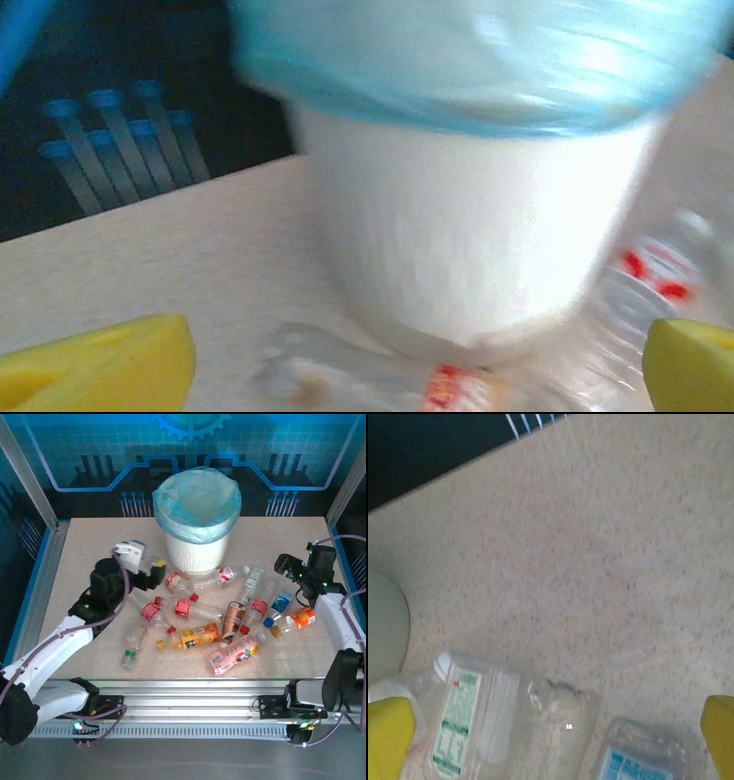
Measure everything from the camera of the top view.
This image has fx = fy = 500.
the bin at x=485, y=111 left-right offset from the fingertips (m): right by 0.028
jaw tips to the bin at x=485, y=111 forward along the approach axis (m): 0.121
